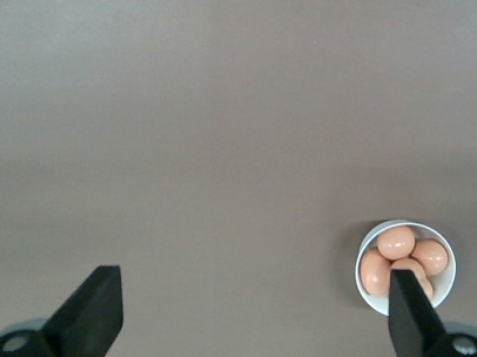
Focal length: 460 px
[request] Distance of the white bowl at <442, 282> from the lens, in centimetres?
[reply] That's 52.8 centimetres.
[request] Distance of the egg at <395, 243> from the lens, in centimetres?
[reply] That's 51.6 centimetres.
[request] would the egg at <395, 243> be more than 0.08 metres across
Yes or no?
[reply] no
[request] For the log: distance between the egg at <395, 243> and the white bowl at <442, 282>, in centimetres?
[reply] About 7.7 centimetres apart.
